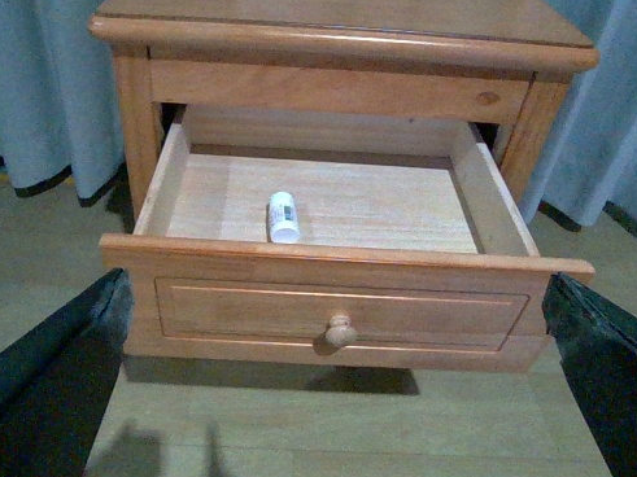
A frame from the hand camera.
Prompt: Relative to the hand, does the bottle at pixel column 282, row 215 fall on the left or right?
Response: left

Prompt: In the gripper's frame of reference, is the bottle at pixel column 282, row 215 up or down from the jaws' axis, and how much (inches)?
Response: 8.7 inches down

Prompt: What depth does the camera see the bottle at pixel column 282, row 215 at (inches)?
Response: 20.5 inches

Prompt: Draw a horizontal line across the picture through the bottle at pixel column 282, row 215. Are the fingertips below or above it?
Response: below

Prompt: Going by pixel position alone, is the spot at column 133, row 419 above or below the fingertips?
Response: below

